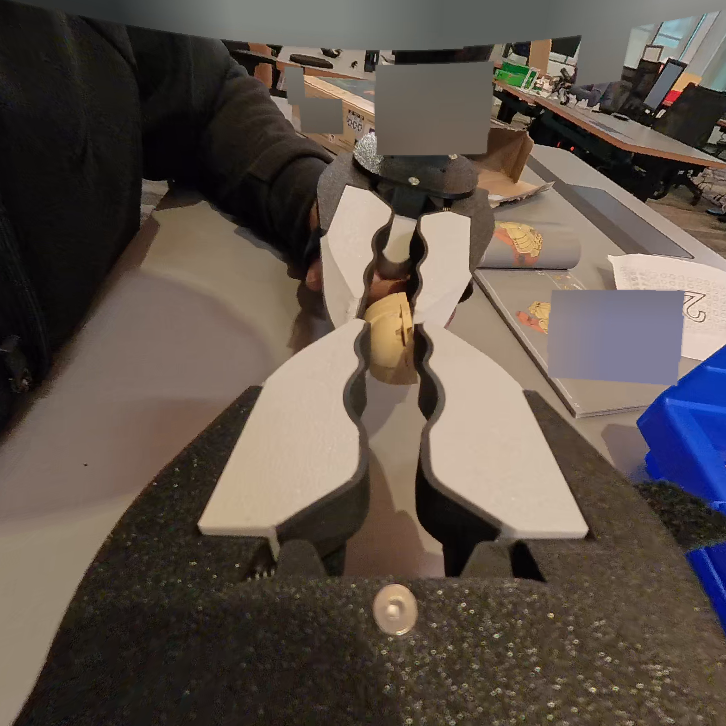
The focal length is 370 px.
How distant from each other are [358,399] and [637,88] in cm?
508.6

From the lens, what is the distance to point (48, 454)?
0.20 m

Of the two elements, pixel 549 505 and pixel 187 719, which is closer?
pixel 187 719

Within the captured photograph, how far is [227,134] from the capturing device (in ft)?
1.14

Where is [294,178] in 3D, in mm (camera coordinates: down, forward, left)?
(-158, 322, 57)

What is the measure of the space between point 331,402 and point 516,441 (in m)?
0.04

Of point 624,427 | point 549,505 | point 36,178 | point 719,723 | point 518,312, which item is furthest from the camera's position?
point 518,312

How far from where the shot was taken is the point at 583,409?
9.98 inches

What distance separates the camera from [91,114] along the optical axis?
0.23m

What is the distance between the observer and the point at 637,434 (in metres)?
0.25

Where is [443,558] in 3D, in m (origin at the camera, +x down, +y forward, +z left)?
(0.094, 0.179, -0.040)

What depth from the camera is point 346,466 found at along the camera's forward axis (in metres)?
0.07

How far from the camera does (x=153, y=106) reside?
0.32m

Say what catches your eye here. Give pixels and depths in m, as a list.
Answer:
- open instruction booklet [517, 322]: 0.321 m

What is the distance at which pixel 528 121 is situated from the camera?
4.25m

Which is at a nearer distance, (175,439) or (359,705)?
(359,705)

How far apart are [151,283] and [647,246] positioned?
618mm
